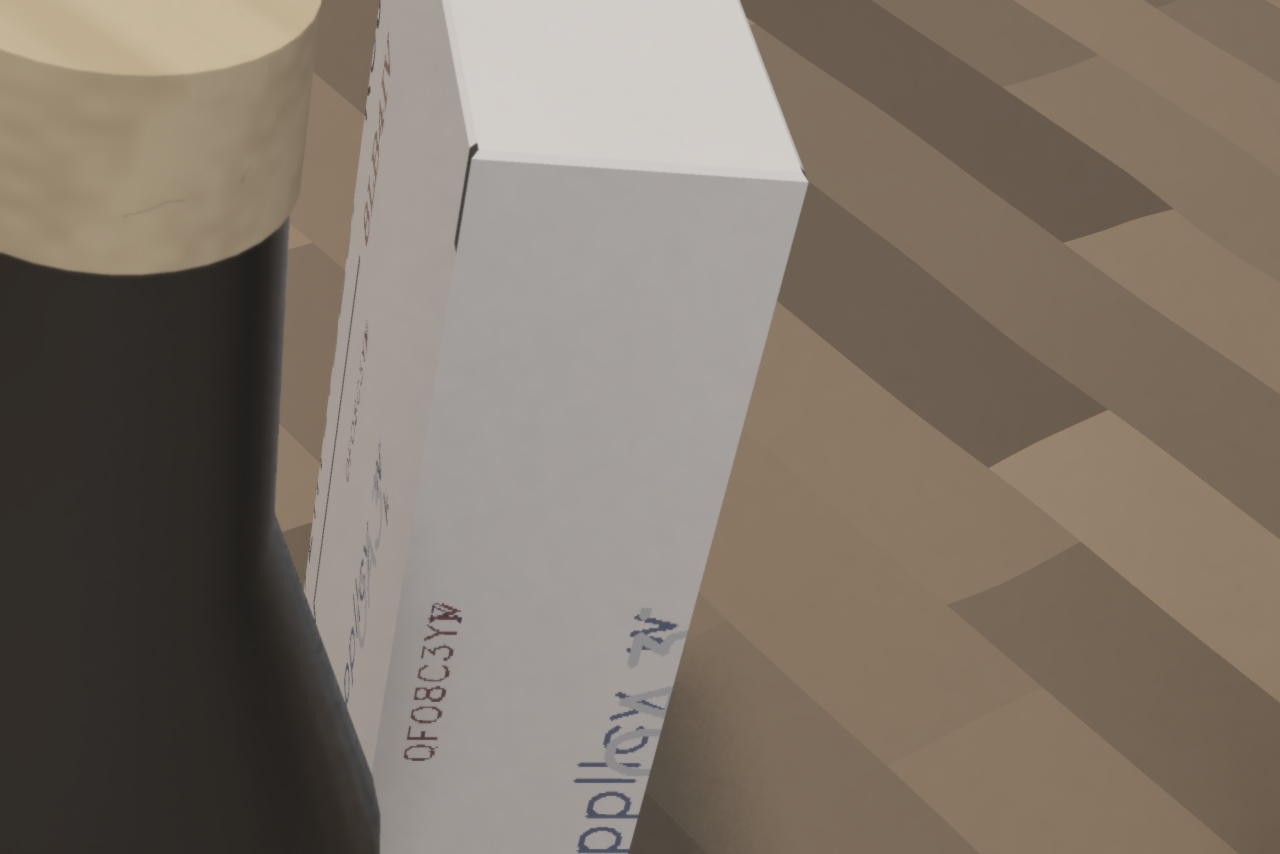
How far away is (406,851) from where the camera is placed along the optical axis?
34.4cm

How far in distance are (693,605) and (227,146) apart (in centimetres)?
16.2

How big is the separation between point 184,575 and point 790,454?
33.7 centimetres

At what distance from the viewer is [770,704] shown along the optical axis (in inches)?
18.12

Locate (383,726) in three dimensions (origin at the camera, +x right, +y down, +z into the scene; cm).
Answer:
(-3.6, 4.2, 32.7)

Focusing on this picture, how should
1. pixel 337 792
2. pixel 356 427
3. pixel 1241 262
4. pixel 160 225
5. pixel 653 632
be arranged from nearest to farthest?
pixel 160 225, pixel 337 792, pixel 653 632, pixel 356 427, pixel 1241 262

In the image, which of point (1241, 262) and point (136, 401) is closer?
point (136, 401)

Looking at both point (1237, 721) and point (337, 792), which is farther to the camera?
point (1237, 721)

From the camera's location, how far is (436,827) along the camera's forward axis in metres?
0.34

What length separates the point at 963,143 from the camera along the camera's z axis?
646mm

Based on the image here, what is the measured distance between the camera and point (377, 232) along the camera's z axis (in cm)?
35.2

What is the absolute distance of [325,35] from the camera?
62.9 centimetres

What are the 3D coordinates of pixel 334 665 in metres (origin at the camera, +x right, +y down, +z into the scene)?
(-0.050, 0.039, 0.383)

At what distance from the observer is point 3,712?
0.644 ft

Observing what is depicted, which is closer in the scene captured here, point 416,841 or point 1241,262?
point 416,841

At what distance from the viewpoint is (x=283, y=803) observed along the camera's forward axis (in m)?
0.21

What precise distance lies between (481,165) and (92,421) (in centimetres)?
9.7

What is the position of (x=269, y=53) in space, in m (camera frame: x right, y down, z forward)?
(-0.027, -0.027, 0.169)

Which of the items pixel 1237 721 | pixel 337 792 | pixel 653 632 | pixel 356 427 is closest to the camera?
pixel 337 792

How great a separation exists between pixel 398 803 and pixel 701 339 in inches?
3.54

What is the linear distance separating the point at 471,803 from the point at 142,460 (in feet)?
0.54

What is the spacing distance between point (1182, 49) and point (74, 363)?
58.6cm

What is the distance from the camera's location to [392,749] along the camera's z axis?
13.00 inches
